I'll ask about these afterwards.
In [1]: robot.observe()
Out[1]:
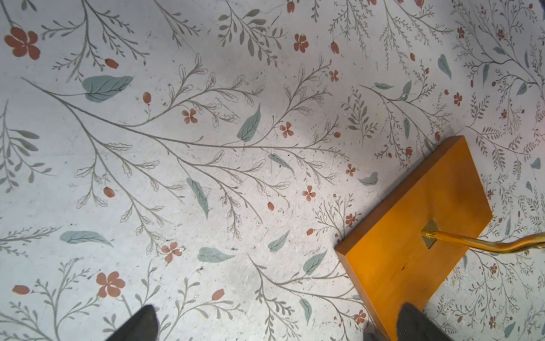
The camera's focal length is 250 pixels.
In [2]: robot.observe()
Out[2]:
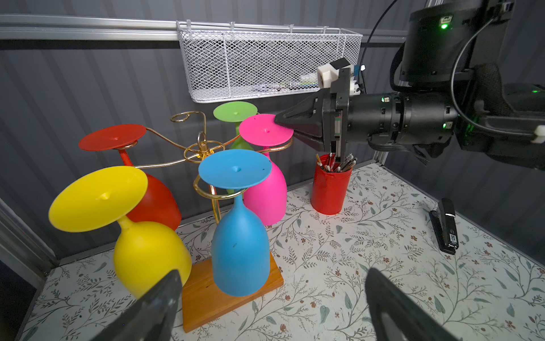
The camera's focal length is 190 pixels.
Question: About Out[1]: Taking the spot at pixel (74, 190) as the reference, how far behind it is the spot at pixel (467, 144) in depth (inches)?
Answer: by 5.0 in

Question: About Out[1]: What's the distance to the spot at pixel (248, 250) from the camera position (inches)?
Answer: Its depth is about 9.0 in.

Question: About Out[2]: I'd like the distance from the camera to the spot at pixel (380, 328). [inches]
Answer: The depth is 3.2 in.

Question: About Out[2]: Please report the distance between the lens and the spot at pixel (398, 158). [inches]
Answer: Its depth is about 33.4 in.

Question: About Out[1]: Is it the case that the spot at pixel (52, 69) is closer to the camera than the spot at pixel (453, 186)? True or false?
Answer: True

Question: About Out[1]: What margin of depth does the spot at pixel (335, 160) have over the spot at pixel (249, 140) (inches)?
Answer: The spot at pixel (335, 160) is 1.3 in farther back.

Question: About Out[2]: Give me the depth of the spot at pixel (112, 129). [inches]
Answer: Roughly 11.1 in from the viewpoint.

